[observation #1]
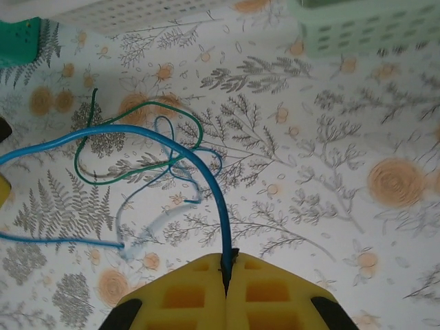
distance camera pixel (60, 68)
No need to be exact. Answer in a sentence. I'd say 34 centimeters.
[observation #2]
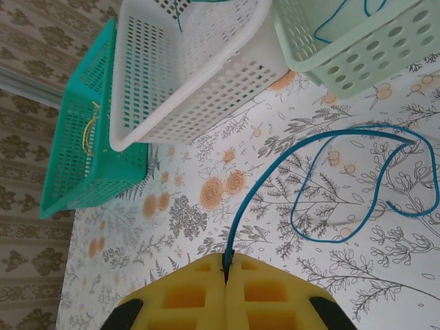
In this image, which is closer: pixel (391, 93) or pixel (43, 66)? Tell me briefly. Pixel (391, 93), I think.
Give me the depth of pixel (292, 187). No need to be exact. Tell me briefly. Somewhere near 27 centimeters.
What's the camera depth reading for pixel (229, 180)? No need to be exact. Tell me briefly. Somewhere near 33 centimeters.
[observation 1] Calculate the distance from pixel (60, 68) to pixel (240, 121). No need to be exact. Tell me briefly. Looks like 25 centimeters.
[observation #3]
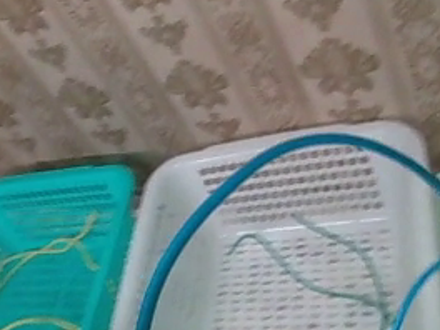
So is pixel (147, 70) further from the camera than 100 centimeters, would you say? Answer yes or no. No
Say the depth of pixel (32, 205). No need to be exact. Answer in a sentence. It's 78 centimeters away.
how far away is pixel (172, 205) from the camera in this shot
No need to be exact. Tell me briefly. Somewhere near 66 centimeters.
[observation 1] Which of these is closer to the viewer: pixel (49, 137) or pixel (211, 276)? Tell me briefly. Pixel (211, 276), by the look of it.
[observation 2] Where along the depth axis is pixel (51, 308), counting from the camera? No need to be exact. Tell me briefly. Roughly 66 centimeters from the viewpoint.
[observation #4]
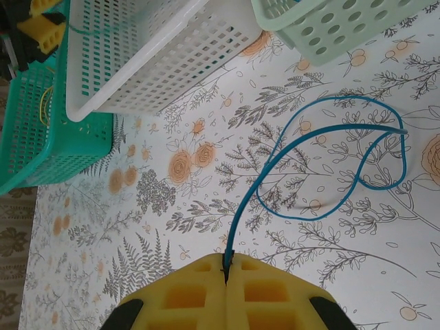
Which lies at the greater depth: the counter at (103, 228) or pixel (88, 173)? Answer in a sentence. That would be pixel (88, 173).
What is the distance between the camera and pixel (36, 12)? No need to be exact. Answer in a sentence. Pixel (36, 12) sits about 27 centimeters away.
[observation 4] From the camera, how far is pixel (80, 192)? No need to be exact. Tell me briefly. Depth: 49 centimeters.
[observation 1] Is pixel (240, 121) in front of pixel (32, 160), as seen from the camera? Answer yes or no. Yes
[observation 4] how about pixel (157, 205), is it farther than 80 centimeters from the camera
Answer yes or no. No
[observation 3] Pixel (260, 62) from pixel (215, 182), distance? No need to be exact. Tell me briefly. Estimated: 14 centimeters.
